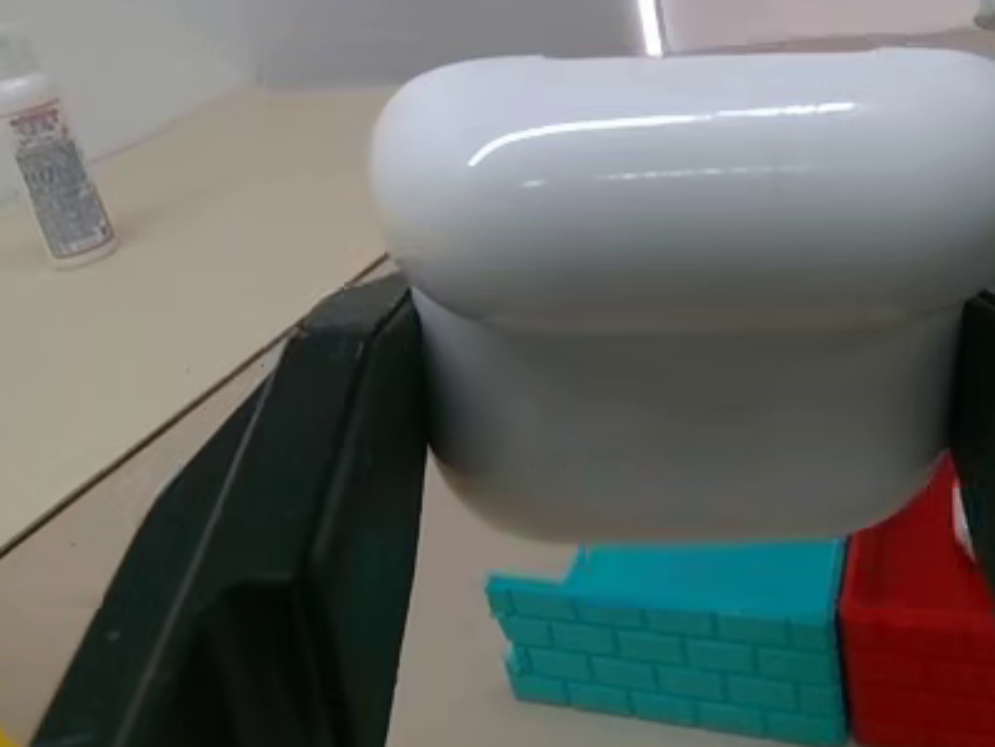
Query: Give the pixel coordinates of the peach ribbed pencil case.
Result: I can't spot any peach ribbed pencil case.
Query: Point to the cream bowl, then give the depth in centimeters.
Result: I can't spot any cream bowl.
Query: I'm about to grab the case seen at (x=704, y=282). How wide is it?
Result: Close to 4.7 cm.
